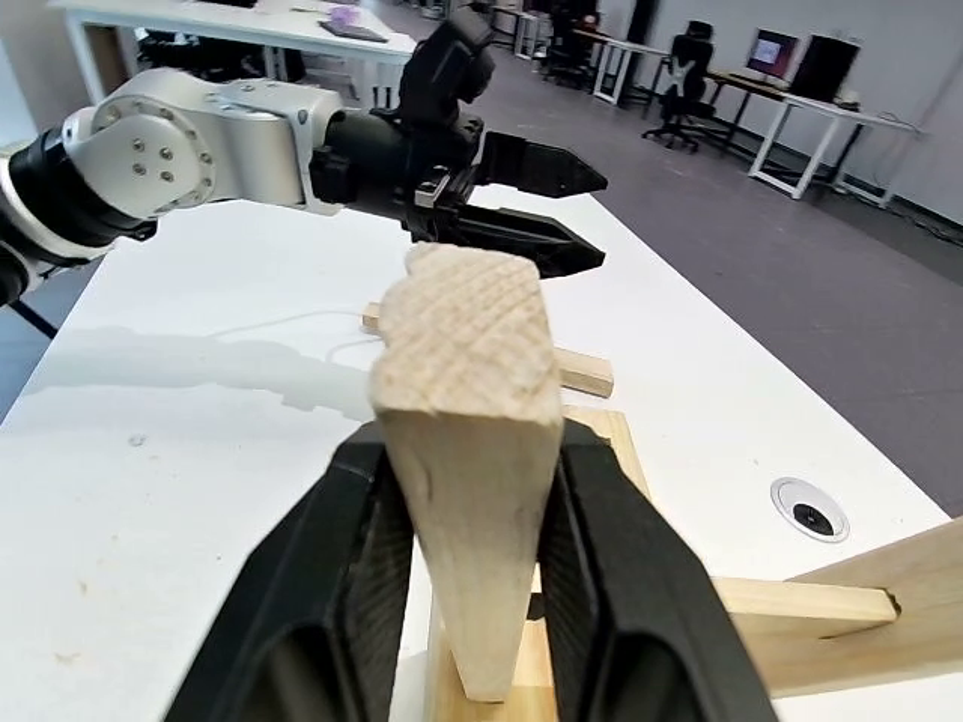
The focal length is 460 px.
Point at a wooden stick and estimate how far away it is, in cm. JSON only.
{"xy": [467, 394], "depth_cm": 6.2}
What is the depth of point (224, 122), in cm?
23.0
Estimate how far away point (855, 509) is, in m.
0.350
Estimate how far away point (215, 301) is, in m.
0.415
